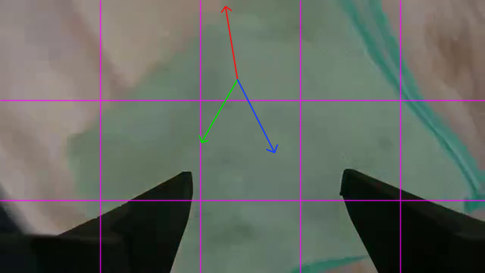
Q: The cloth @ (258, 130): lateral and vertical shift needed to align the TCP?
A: Left by 1 mm; up by 4 mm.
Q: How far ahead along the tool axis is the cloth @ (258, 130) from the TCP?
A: Roughly 56 mm.
